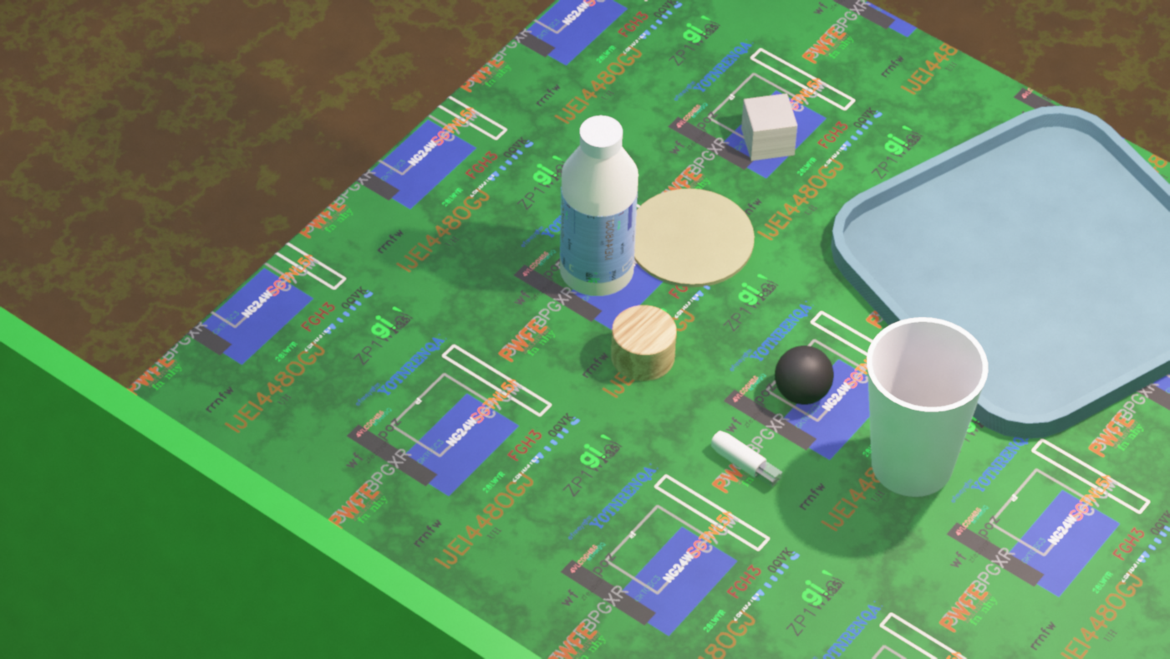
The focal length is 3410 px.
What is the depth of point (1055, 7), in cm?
393.3
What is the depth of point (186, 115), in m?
3.799
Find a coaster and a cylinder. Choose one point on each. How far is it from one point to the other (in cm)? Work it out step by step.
Coaster: pixel (692, 237), depth ≈ 256.3 cm
Cylinder: pixel (643, 343), depth ≈ 246.1 cm
Gap across the image ≈ 8.7 cm
Depth gap = 256.3 - 246.1 = 10.2 cm
Total distance = √(gap across the image² + depth gap²) = √(8.7² + 10.2²) = 13.4 cm
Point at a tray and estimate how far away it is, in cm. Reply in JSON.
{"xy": [1027, 263], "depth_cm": 255.4}
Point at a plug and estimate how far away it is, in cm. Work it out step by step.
Location: (745, 458)
Edges: (714, 437), (778, 480)
Apparent span = √((778 - 714)² + (480 - 437)²) = 77 px
True span ≈ 5.6 cm
Distance = focal length × true span / apparent span = 3410 × 5.6 / 77 = 248.0 cm
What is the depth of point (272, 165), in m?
3.754
